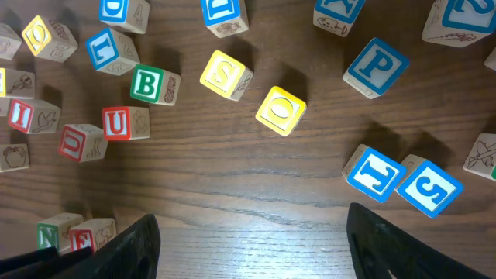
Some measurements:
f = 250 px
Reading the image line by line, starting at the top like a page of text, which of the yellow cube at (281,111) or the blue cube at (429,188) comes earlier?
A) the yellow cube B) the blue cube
A
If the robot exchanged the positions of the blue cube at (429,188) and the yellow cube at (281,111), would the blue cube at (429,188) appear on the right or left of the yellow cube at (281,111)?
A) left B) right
A
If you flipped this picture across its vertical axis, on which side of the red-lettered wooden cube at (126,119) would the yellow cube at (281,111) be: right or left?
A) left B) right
A
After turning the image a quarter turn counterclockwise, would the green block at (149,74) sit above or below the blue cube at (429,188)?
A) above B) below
B
